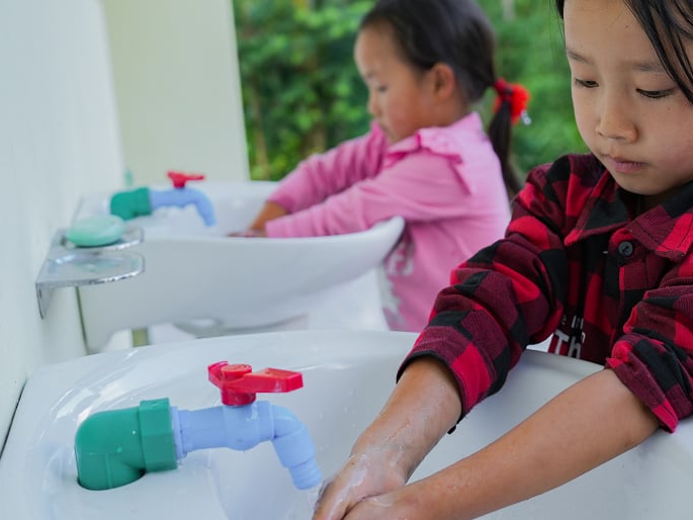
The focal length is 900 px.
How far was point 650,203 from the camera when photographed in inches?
32.6

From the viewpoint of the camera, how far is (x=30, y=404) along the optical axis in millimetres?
642

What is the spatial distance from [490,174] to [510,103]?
0.15 metres

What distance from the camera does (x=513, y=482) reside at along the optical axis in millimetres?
596

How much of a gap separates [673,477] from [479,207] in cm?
88

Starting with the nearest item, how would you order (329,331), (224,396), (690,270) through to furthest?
(224,396)
(690,270)
(329,331)

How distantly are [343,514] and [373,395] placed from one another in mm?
212

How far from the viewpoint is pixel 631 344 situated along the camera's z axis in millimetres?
634

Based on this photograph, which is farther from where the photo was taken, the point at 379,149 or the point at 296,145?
the point at 296,145

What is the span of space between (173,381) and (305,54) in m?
3.92

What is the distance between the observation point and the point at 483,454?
1.97 feet

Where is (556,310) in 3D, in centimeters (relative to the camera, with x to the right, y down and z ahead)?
(20, 5, 83)

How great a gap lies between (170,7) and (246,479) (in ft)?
6.85

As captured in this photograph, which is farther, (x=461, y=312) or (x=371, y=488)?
(x=461, y=312)

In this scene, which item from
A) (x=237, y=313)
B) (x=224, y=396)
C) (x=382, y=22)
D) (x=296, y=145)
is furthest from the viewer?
(x=296, y=145)

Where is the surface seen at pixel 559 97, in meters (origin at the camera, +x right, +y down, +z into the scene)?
(1.26, -0.96, 5.23)

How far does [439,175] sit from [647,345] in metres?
0.81

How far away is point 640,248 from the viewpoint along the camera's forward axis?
77 centimetres

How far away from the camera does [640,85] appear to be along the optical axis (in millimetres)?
683

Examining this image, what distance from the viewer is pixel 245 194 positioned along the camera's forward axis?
4.82 ft

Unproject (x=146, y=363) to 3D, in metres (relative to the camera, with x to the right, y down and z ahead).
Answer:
(-0.16, 0.08, 0.71)

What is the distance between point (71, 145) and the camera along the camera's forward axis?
117 centimetres
